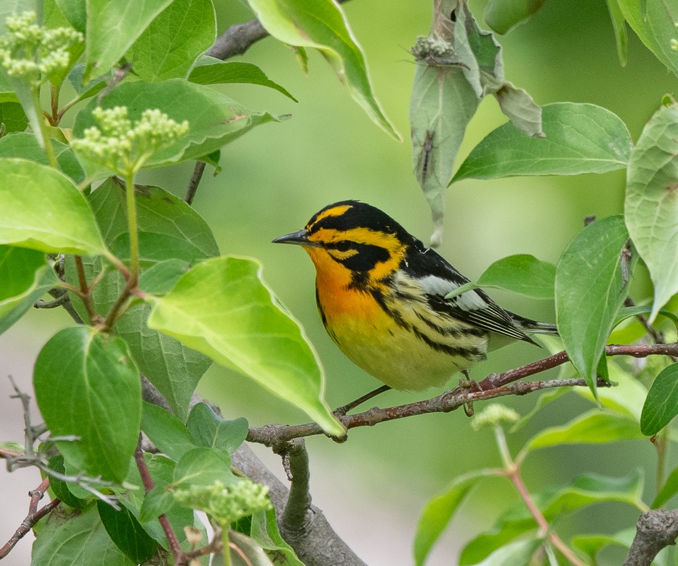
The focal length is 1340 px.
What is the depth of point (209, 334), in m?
0.423
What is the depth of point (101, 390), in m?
0.446
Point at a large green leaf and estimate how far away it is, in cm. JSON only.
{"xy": [153, 253], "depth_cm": 47.4}
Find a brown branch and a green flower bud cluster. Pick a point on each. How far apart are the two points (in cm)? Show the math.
Brown branch: pixel (147, 488), depth: about 47.3 cm
Green flower bud cluster: pixel (127, 138), depth: about 43.4 cm
Offset across the image: about 12.0 cm
Depth offset = 47.3 - 43.4 = 3.9 cm
Straight-line distance = sqrt(offset across the image^2 + depth offset^2) = sqrt(12.0^2 + 3.9^2) = 12.6 cm
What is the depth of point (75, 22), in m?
0.468
